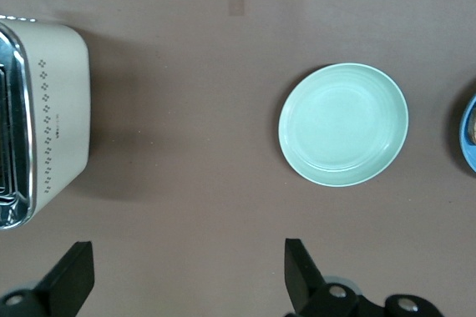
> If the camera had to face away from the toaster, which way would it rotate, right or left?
right
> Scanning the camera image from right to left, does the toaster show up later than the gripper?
yes
